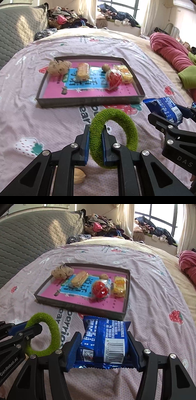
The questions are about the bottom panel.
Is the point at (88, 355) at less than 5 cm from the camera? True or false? false
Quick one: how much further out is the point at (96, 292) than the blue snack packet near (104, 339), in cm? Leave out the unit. 15.3
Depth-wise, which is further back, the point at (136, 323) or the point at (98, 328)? point at (136, 323)
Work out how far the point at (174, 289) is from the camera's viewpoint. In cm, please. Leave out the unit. 32.0
